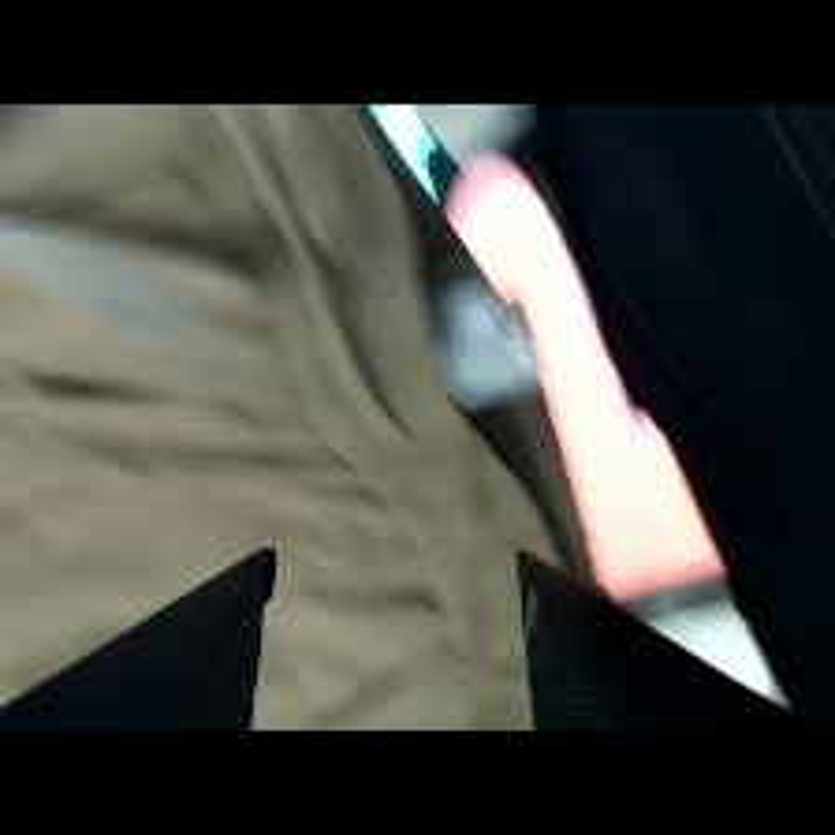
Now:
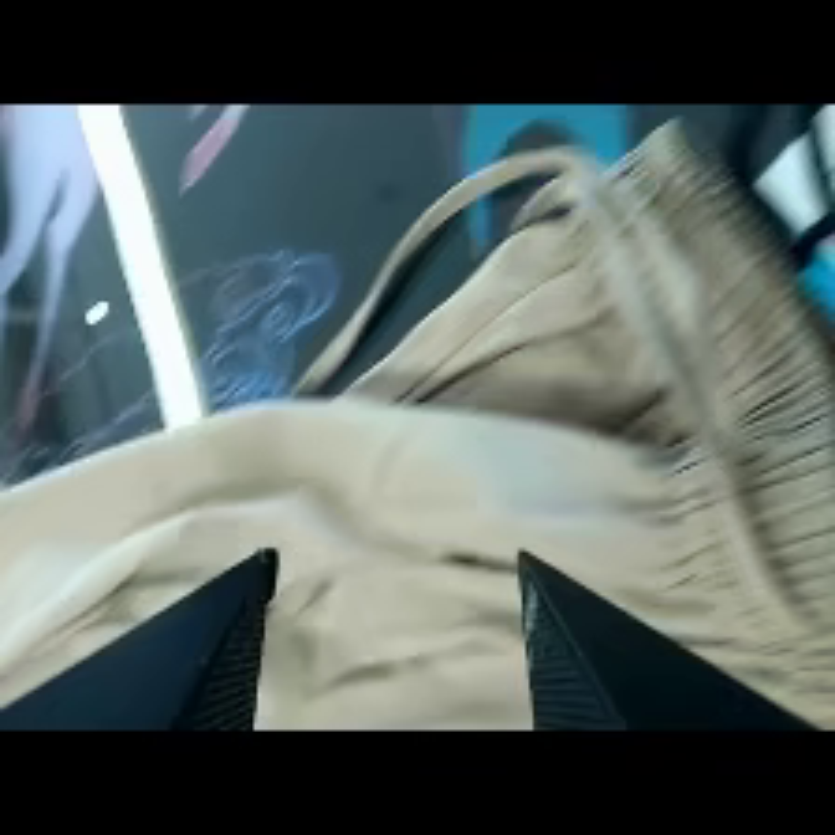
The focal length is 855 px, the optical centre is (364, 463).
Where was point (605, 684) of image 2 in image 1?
on the gripper
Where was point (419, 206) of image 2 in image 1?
out of view
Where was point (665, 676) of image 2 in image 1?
on the gripper
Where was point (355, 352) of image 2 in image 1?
out of view
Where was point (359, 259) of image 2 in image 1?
out of view
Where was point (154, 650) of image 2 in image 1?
on the gripper
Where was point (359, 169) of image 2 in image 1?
out of view
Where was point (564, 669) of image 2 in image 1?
on the gripper
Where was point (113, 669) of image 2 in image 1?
on the gripper
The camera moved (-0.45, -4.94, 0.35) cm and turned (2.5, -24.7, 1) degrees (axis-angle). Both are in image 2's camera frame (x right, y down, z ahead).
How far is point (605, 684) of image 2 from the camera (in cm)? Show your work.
Match in image 1: it moves with the camera, so can't triangulate
Estimated depth: about 11.8 cm
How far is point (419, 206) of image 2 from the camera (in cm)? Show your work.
Match in image 1: out of view, so can't triangulate
Estimated depth: about 42.1 cm
